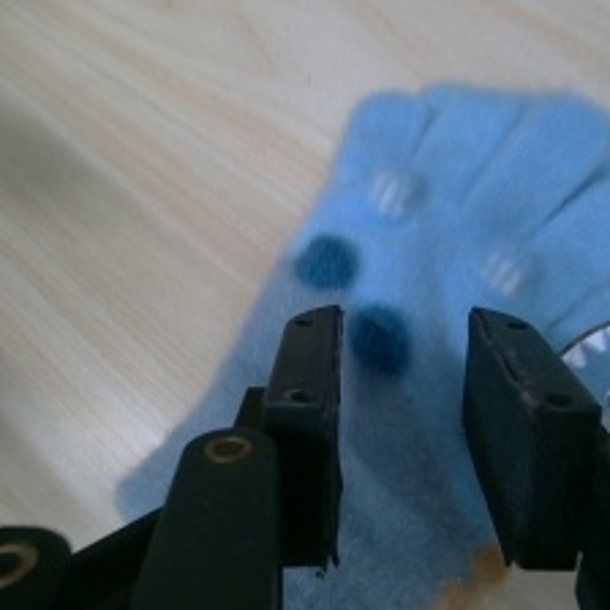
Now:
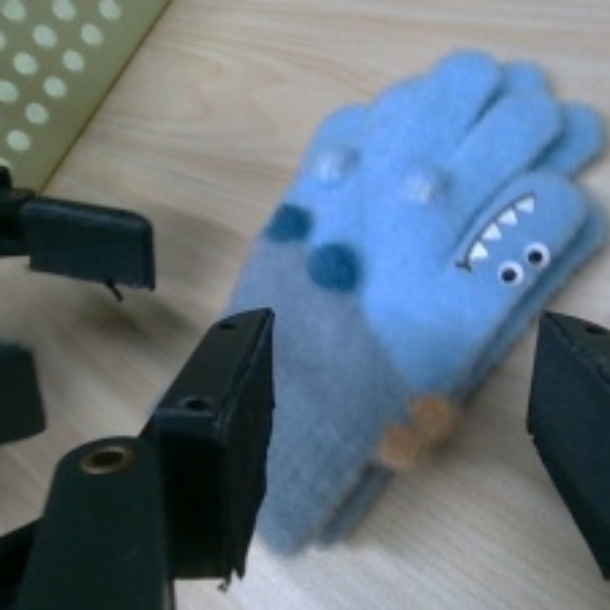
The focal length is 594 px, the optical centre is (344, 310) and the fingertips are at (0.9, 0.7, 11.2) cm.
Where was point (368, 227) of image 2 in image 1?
[437, 298]
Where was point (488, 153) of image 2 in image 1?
[585, 249]
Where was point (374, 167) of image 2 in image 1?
[447, 214]
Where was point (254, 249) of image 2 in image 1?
[284, 288]
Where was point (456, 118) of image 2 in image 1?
[554, 186]
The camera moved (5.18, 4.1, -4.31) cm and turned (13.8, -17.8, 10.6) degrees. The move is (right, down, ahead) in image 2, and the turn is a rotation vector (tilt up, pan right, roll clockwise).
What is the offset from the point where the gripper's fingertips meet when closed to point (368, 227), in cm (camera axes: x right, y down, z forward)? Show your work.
In image 1: (437, 298)
Lens distortion: small
Corrected for the turn = (437, 298) rotated by (-13.8, 17.8, -10.6) degrees = (657, 412)
Disparity in x = 657 − 368 = 289 px
Pixels from centre = 657 − 344 = 313 px
Depth = (focal length × move right − pixels from centre × move ahead) / disparity = (594 × 5.18 − 313 × (-4.31)) / 289 = (3076.92 − (-1349.03)) / 289 = 4425.95 / 289 = 15.3 cm
Right of the camera = (x − centre x) × depth / focal length = (368 − 344) × 15.3 / 594 = 0.6 cm
Down from the camera = (y − centre y) × depth / focal length = (227 − 310) × 15.3 / 594 = -2.1 cm
From the fingertips = (right, down, depth) − fingertips = (0.6, -2.1, 15.3) − (0.9, 0.7, 11.2) = (-0.3, -2.8, 4.1) cm
Between the fingers? no
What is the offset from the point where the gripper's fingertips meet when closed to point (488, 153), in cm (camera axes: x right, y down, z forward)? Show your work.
In image 1: (585, 249)
Lens distortion: small
Corrected for the turn = (585, 249) rotated by (-13.8, 17.8, -10.6) degrees = (832, 324)
Disparity in x = 832 − 488 = 344 px
Pixels from centre = 832 − 344 = 488 px
Depth = (focal length × move right − pixels from centre × move ahead) / disparity = (594 × 5.18 − 488 × (-4.31)) / 344 = (3076.92 − (-2103.28)) / 344 = 5180.2 / 344 = 15.1 cm
Right of the camera = (x − centre x) × depth / focal length = (488 − 344) × 15.1 / 594 = 3.7 cm
Down from the camera = (y − centre y) × depth / focal length = (153 − 310) × 15.1 / 594 = -4.0 cm
From the fingertips = (right, down, depth) − fingertips = (3.7, -4.0, 15.1) − (0.9, 0.7, 11.2) = (2.8, -4.7, 3.9) cm
Between the fingers? no
